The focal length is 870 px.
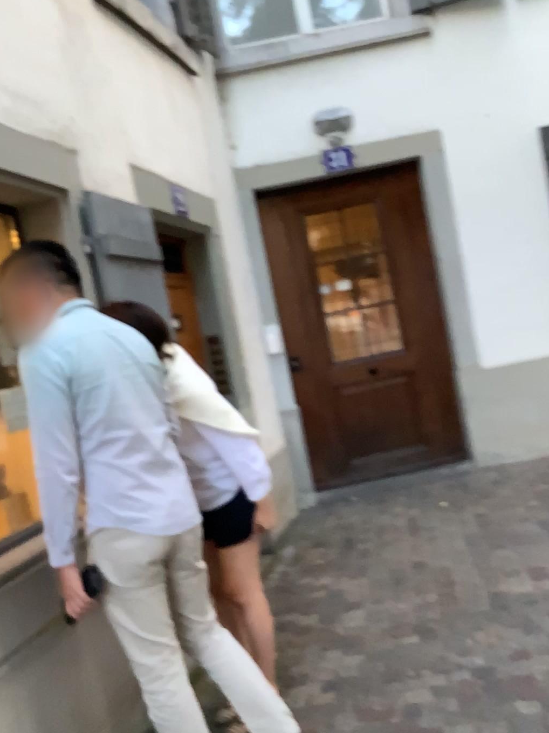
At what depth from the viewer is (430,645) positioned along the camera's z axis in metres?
3.33

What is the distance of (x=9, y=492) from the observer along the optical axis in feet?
11.1

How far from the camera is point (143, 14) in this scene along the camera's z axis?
4280 millimetres

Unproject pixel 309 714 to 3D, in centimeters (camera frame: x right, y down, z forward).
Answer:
(12, 121, 300)

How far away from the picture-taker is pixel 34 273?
2.53m

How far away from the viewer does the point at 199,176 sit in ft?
15.5

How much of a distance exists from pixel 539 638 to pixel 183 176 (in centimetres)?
274

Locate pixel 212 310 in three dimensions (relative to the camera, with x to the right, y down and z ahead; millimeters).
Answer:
(-343, -311, 4847)

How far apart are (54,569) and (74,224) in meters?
1.40

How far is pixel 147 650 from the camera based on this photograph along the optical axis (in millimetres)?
2393

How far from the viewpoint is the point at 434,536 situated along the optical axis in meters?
4.69

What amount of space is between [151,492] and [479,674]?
55.4 inches

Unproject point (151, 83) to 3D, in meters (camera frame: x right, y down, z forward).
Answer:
(-0.61, -1.40, 4.37)

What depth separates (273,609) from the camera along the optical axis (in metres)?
4.18

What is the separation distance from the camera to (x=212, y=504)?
300 centimetres

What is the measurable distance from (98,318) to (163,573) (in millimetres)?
757

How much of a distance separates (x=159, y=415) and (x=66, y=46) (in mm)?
1759
